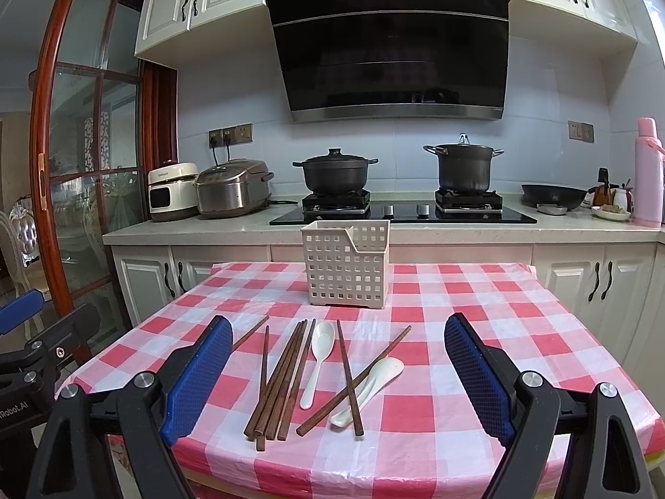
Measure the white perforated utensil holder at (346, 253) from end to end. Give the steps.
Actual span ≈ 16.2 cm
Edges: (345, 220), (345, 304)
Span in the image = 304 − 220 = 84 px
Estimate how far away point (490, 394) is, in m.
0.07
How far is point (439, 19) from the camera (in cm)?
81.4
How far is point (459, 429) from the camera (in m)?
0.24
